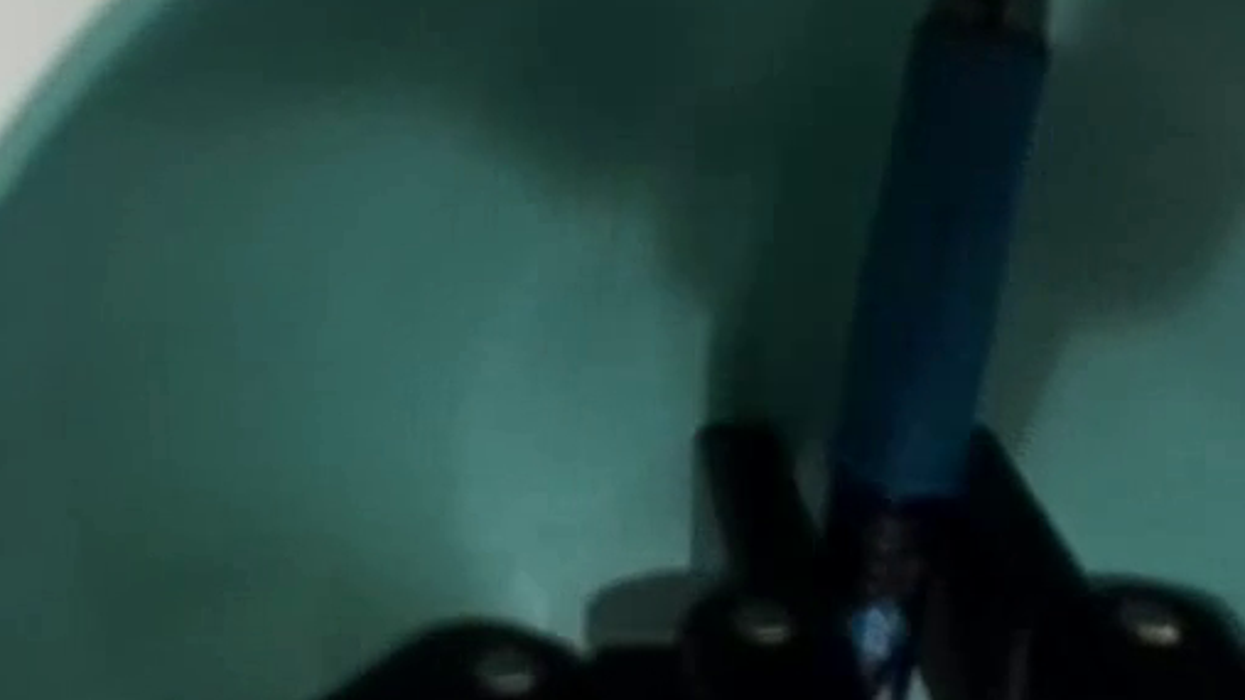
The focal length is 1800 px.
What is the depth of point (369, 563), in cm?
15.5
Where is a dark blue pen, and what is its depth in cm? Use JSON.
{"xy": [973, 74], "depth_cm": 13.9}
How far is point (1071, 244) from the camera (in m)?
0.162
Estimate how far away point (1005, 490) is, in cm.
15.0
